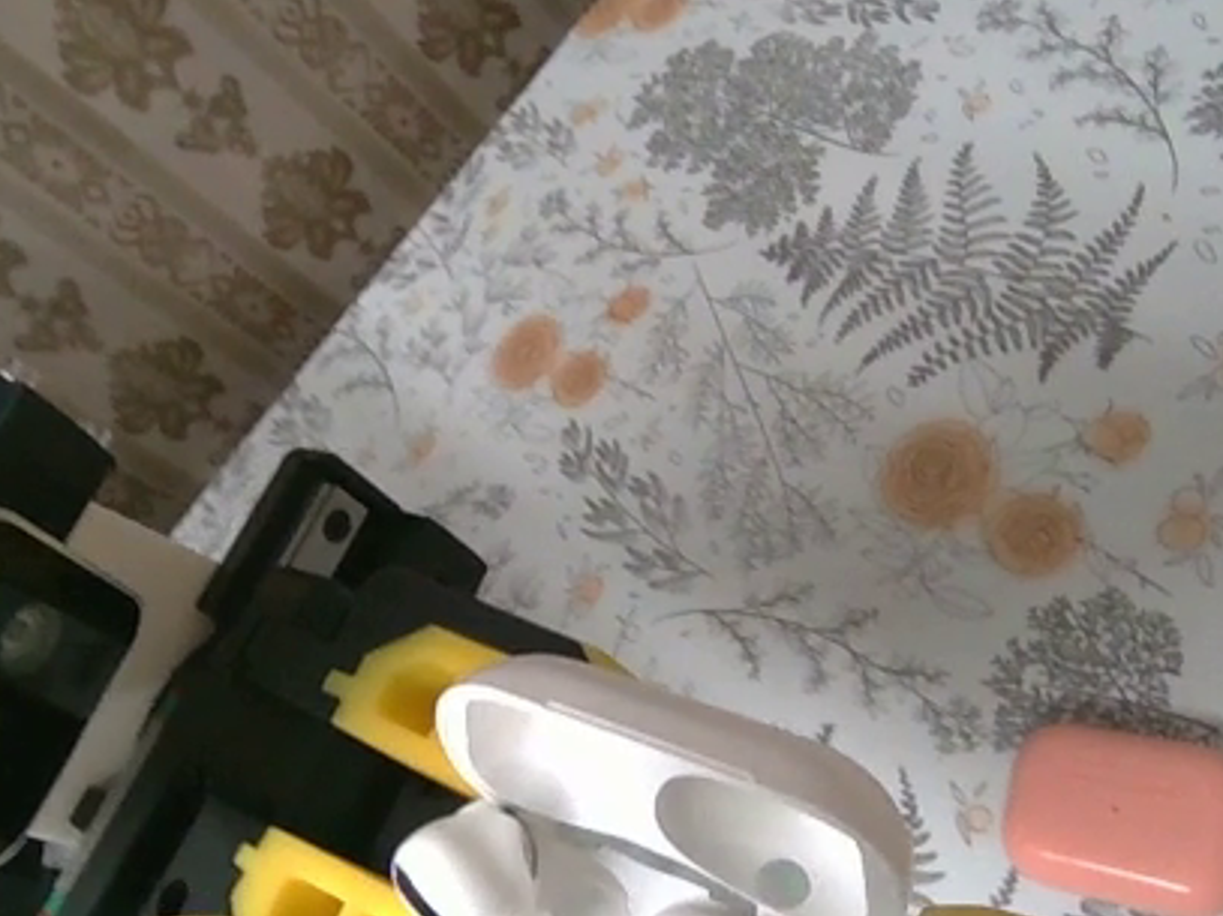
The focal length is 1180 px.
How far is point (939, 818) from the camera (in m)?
0.35
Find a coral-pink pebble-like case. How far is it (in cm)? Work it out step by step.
Position in the image: (1140, 821)
Endpoints: (1118, 901), (1144, 741)
Apparent span = sqrt((1144 - 1118)^2 + (901 - 741)^2) = 162 px
Real span: about 4.1 cm
Depth = focal length * real span / apparent span = 1180 * 4.1 / 162 = 29.9 cm
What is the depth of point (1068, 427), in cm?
37.4
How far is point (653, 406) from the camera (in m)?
0.48
